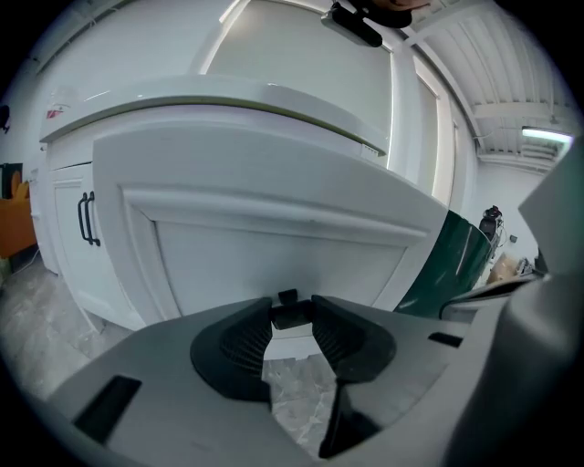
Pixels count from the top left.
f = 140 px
Input: Compare the depth of the point at (215, 212) and the point at (395, 195); which is closer to the camera?
a: the point at (395, 195)
b: the point at (215, 212)
Output: b
Input: Depth estimate for the point at (341, 290), please.
a: 4.3in
b: 8.1in
Output: a
Input: Distance of the point at (391, 128) from the lens?
a: 16.8in
b: 34.4in
c: 70.2in
Output: b
Input: Which lies at a shorter distance from the camera: the point at (254, 283) or the point at (216, 134)?
a: the point at (216, 134)
b: the point at (254, 283)
Output: a
Input: Give me the depth of the point at (194, 259).
a: 0.9in
b: 1.7in
c: 3.1in
Output: c
